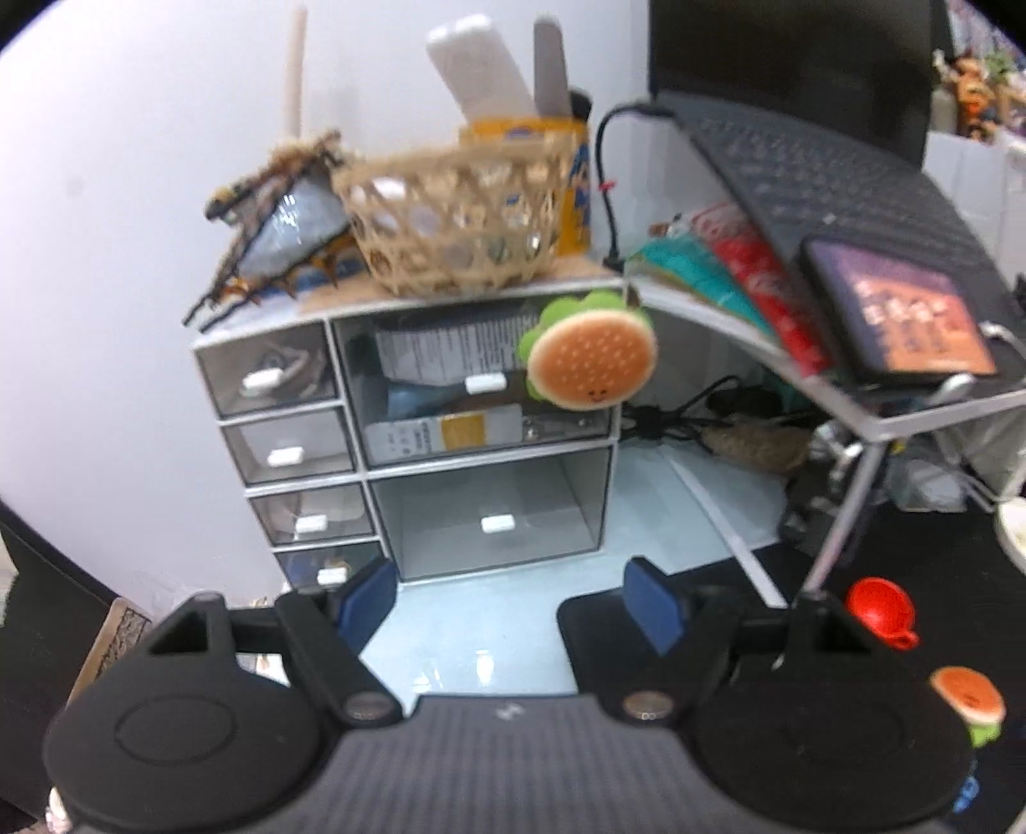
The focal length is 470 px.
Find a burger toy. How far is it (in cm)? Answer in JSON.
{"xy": [589, 354], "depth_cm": 20.4}
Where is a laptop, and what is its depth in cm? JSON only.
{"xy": [803, 102], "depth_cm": 24.5}
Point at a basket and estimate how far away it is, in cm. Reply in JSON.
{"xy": [465, 218], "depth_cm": 17.6}
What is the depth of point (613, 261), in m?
0.292
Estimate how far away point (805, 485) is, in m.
0.303
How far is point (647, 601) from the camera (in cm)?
12.0
